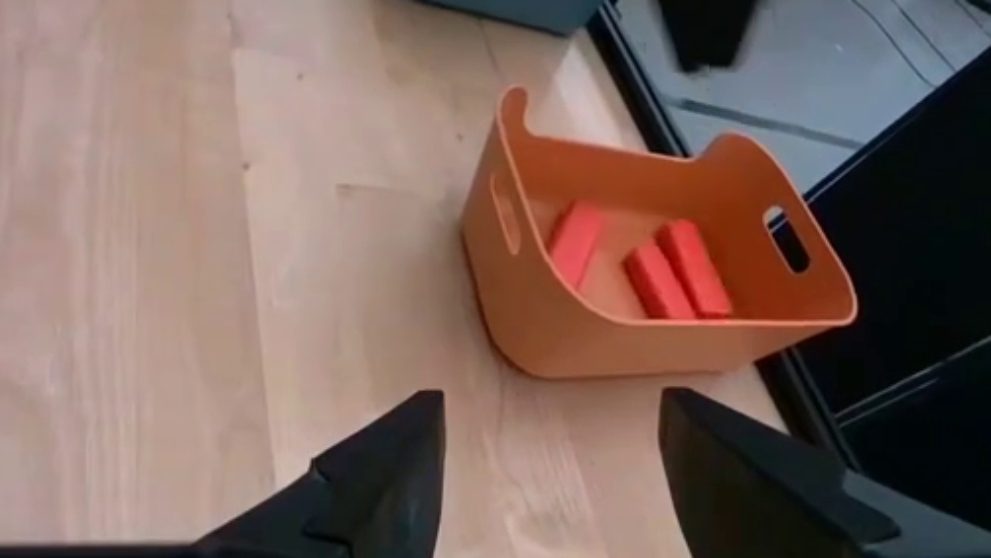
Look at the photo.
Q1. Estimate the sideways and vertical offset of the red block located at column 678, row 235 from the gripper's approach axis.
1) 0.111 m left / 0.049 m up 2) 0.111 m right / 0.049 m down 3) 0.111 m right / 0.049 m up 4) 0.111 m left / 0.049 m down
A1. 2

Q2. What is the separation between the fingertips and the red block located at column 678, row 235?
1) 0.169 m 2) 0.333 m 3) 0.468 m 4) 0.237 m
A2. 2

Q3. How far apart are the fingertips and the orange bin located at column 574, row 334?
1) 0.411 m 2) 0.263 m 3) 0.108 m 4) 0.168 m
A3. 4

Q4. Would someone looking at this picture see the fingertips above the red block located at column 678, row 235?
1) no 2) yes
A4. 1

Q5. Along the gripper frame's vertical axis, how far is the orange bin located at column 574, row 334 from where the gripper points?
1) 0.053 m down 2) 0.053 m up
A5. 1

